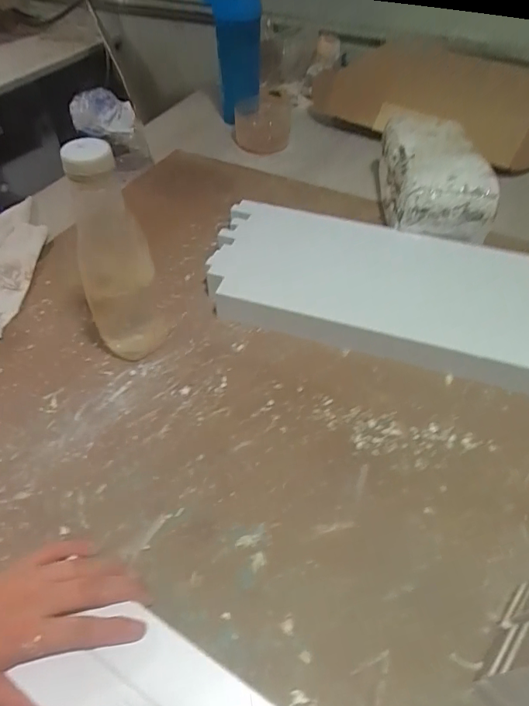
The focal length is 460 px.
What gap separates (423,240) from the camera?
61.1 centimetres

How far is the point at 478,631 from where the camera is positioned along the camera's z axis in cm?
35.0

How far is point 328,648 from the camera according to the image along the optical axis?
0.342m

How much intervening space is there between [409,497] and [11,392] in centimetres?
42.0

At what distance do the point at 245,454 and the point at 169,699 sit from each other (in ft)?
0.652

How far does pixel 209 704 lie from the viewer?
0.996 feet

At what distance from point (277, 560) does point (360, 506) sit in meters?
0.088

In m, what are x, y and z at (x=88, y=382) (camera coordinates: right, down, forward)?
(-0.192, 0.032, 0.505)

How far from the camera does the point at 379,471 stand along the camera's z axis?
43.9cm

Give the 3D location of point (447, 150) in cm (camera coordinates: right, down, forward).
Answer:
(25.3, -28.1, 64.3)

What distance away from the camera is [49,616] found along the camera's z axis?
12.63 inches

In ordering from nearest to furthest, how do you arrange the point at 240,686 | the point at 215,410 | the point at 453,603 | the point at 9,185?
1. the point at 240,686
2. the point at 453,603
3. the point at 215,410
4. the point at 9,185

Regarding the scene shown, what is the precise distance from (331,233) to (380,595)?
0.429 meters

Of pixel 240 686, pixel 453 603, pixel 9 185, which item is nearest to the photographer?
pixel 240 686

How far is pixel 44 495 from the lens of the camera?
0.417m

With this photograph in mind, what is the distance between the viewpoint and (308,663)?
335 millimetres

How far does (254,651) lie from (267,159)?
30.74 inches

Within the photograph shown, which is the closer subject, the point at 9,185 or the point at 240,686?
the point at 240,686

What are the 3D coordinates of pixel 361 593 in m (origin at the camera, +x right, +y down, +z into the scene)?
(0.077, 0.191, 0.368)

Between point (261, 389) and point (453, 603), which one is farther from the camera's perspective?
point (261, 389)

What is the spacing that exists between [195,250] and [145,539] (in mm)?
411

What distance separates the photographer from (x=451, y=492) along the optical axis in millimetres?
426

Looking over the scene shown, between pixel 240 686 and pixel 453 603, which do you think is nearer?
pixel 240 686
